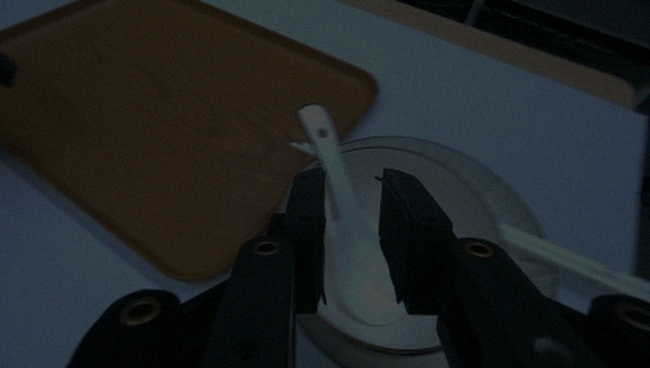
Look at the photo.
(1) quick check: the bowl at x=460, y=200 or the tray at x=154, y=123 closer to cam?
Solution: The bowl
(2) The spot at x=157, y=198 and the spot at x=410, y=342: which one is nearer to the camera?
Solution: The spot at x=410, y=342
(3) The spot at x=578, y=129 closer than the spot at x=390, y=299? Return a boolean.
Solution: False
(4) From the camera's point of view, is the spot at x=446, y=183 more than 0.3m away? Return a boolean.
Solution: False
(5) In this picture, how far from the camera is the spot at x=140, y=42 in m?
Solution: ~0.374m
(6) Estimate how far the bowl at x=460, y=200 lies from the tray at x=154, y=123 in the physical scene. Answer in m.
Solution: ~0.266m
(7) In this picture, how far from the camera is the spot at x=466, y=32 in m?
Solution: ~0.436m
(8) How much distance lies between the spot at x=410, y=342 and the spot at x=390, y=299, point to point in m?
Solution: ~0.025m
